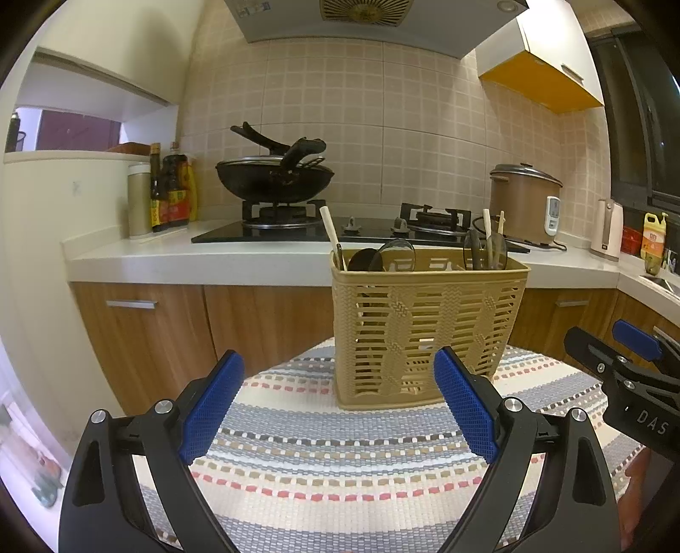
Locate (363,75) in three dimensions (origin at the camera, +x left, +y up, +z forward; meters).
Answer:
(-0.089, 0.776, 0.757)

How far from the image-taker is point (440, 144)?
0.857 m

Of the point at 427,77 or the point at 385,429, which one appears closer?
the point at 385,429

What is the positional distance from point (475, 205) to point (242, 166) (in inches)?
34.86

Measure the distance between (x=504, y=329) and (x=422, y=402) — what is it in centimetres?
11.1

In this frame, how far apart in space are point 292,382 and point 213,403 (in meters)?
0.207

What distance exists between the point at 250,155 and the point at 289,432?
91.8cm

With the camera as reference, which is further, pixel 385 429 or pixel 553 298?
pixel 553 298

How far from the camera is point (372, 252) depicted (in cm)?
24.5

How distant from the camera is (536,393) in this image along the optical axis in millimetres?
223

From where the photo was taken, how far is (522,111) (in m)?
0.790

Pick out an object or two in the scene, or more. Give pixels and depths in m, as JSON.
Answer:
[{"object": "striped woven mat", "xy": [340, 459], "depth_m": 0.183}, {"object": "white counter", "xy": [204, 259], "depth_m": 0.362}, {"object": "black wok", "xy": [274, 179], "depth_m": 0.513}, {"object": "tan slatted basket", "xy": [425, 327], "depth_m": 0.206}]

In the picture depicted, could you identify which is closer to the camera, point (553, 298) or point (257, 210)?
point (553, 298)

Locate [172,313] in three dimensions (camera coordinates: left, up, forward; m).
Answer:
(0.304, -0.058, 0.403)

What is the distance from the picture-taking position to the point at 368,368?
0.222 metres

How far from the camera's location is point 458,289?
0.633 feet

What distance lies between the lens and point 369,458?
7.21 inches

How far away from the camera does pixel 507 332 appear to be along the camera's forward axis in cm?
22.1
